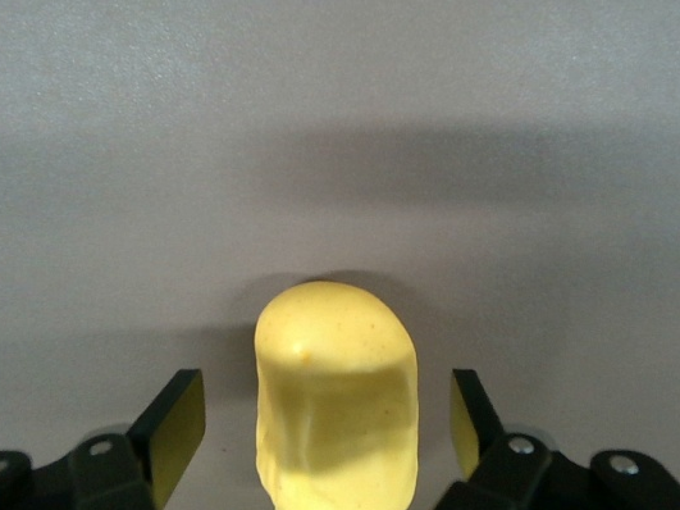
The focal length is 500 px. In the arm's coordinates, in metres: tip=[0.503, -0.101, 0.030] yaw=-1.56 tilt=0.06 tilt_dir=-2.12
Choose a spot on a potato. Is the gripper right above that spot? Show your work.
Potato: pixel (334, 400)
Spot straight below the gripper: (327, 408)
Error right in the picture ~ 0.003 m
Error up in the picture ~ 0.009 m
Picture right, in the arm's axes = (cos(yaw), sin(yaw)) = (cos(-1.56), sin(-1.56)) = (0.011, -1.000)
Picture up, in the arm's axes = (-sin(yaw), cos(yaw)) = (1.000, 0.011)
Move = error right * picture right + error up * picture up = 0.003 * (0.011, -1.000) + 0.009 * (1.000, 0.011) = (0.009, -0.003) m
Goal = tip + move = (0.503, -0.101) + (0.009, -0.003) = (0.512, -0.104) m
Distance to move = sqrt(0.009**2 + (-0.003)**2) = 0.009 m
Lined up (within 0.02 m)? 0.009 < 0.02, so yes
